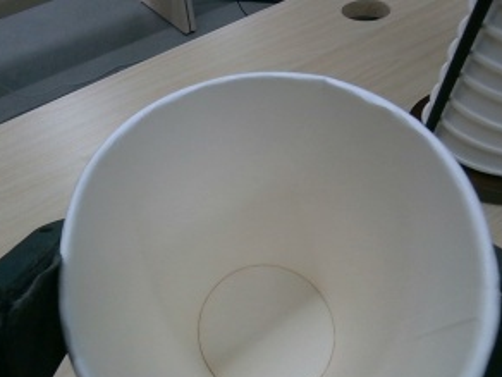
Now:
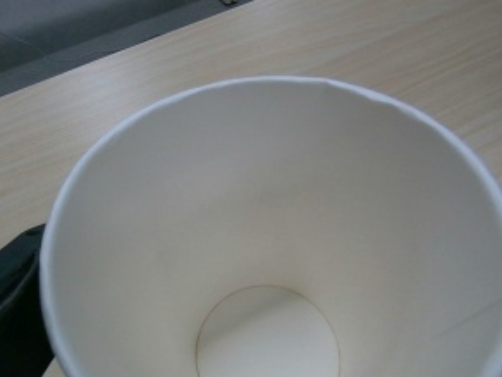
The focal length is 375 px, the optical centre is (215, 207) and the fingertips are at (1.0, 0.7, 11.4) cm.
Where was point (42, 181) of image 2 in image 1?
[9, 208]
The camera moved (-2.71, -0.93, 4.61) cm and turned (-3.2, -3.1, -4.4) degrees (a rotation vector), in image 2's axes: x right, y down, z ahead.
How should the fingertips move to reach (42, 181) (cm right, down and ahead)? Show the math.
Same point in image 1: (9, 208)
Lens distortion: small
With the camera's turn undone = (9, 208) rotated by (3.2, 3.1, 4.4) degrees = (35, 173)
Disparity in y = 173 - 181 = -8 px, too small to triangulate
Depth: about 22.8 cm
Right of the camera = (x - centre x) * depth / focal length = (42 - 215) * 22.8 / 375 = -10.5 cm
Down from the camera = (y - centre y) * depth / focal length = (181 - 207) * 22.8 / 375 = -1.6 cm
Offset = (right, down, depth) - fingertips = (-10.5, -1.6, 22.8) - (1.0, 0.7, 11.4) = (-11.5, -2.3, 11.4) cm
Between the fingers? no
